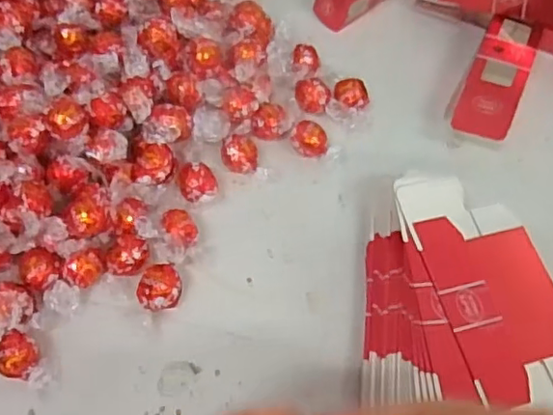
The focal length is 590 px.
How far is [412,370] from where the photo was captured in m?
0.360

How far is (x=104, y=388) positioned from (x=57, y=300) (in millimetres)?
68

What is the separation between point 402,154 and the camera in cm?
48.3

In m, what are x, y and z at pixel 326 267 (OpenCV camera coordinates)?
(0.038, 0.045, 0.437)

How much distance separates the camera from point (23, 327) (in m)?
0.396

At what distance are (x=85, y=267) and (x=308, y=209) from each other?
6.72 inches

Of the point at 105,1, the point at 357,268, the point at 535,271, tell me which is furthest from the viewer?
the point at 105,1

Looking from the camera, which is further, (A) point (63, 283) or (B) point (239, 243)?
(B) point (239, 243)

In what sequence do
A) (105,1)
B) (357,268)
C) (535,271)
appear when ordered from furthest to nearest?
(105,1) → (357,268) → (535,271)

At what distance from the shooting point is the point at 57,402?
1.273 feet

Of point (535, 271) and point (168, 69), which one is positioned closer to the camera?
point (535, 271)

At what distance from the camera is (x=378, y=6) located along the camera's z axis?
0.564 meters

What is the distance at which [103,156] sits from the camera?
16.60 inches

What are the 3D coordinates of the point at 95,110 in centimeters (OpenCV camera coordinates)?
(-12.9, -6.9, 42.2)

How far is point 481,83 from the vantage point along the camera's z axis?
479 millimetres

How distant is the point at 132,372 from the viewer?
397 mm

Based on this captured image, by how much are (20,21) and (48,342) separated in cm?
25.2

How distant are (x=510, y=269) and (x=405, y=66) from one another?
8.95 inches

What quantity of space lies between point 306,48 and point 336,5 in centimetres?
5.4

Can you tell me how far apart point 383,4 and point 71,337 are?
1.336ft

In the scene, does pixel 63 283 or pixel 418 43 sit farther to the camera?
pixel 418 43

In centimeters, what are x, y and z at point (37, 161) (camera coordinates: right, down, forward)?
(-17.0, -3.2, 41.9)

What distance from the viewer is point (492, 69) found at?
485 millimetres
